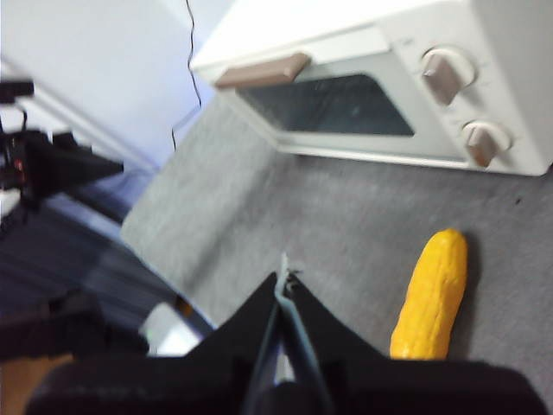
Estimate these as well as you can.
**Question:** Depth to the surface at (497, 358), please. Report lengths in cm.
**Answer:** The camera is 29.0cm from the surface at (497, 358).

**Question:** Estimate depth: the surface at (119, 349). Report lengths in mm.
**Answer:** The surface at (119, 349) sits about 529mm away.

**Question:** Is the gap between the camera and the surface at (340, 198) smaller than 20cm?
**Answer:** no

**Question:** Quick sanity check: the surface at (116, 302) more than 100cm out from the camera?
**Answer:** yes

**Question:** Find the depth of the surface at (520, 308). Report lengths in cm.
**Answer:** Its depth is about 29.8cm.

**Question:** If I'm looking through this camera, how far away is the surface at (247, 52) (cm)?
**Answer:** Approximately 37.8cm.

